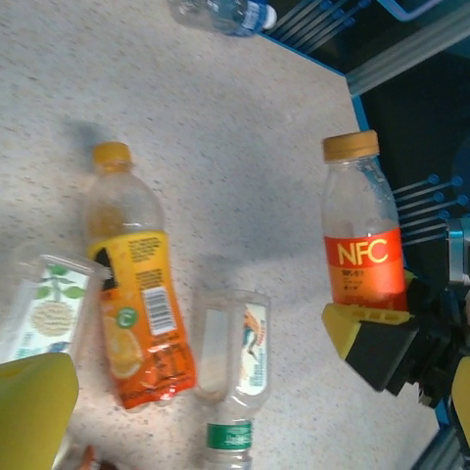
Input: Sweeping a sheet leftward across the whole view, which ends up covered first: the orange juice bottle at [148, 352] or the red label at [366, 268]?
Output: the red label
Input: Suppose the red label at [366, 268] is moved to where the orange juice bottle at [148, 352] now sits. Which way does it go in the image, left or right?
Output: left
